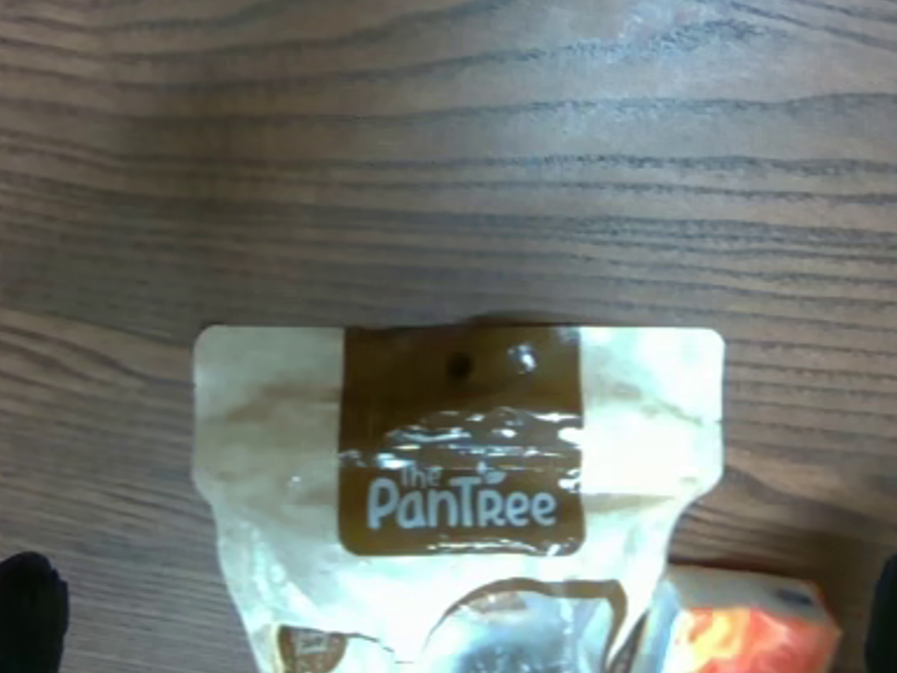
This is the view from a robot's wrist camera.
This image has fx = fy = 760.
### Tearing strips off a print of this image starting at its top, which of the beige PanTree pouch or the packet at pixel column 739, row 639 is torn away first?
the beige PanTree pouch

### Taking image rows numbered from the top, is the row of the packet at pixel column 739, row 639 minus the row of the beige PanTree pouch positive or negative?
positive

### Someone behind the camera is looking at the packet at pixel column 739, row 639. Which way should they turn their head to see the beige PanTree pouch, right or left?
left

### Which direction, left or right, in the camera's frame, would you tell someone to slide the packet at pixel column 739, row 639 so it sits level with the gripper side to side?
left

